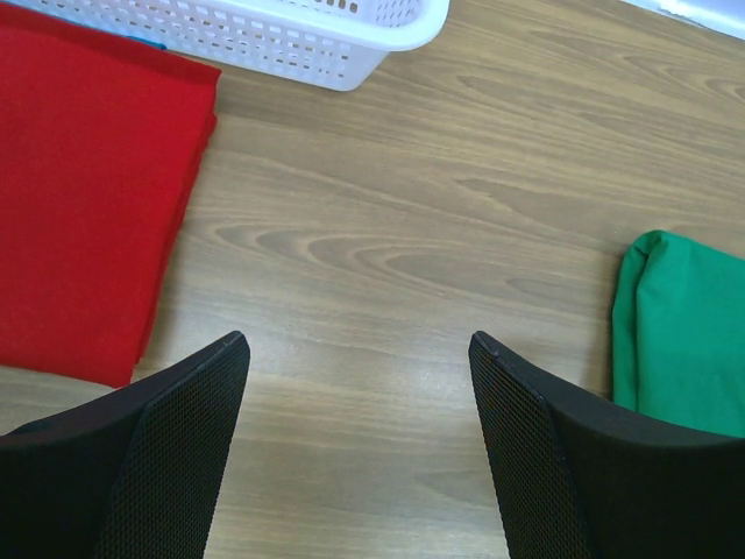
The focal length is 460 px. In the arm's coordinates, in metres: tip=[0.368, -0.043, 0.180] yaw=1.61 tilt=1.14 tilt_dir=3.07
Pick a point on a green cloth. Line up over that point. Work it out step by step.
Green cloth: at (679, 309)
Going straight down, the gripper lands at: (312, 374)
Gap right in the picture ≈ 0.291 m
Gap up in the picture ≈ 0.053 m
Picture right, in the arm's axes = (cos(yaw), sin(yaw)) = (cos(1.61), sin(1.61)) = (-0.039, 0.999)
Picture up, in the arm's axes = (-sin(yaw), cos(yaw)) = (-0.999, -0.039)
Move = gap right · picture right + gap up · picture up = 0.291 · (-0.039, 0.999) + 0.053 · (-0.999, -0.039) = (-0.064, 0.289) m
Target = tip + move = (0.368, -0.043) + (-0.064, 0.289) = (0.304, 0.246) m
Distance to move = √((-0.064)² + 0.289²) = 0.296 m
Already lined up (within 0.02 m)? 0.296 ≥ 0.02, so no
